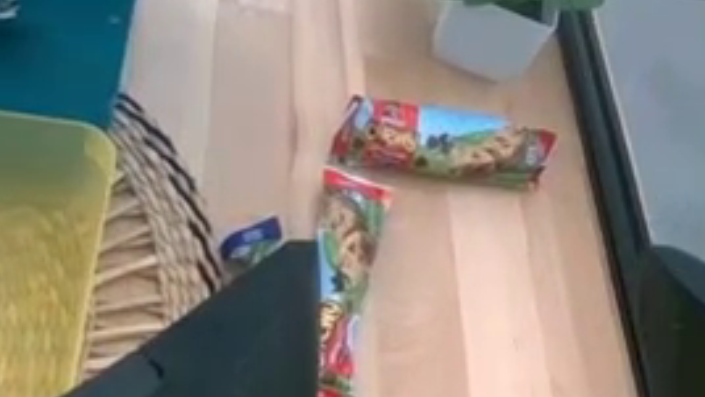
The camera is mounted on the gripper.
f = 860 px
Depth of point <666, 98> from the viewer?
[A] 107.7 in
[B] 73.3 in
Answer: B
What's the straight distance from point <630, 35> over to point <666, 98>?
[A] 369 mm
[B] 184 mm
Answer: B
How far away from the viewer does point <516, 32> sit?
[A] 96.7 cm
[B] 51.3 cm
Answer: B
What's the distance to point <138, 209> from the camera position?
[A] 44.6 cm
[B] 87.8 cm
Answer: A
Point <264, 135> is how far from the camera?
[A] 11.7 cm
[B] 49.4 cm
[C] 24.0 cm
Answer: B
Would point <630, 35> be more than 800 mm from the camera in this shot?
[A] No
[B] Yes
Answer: B
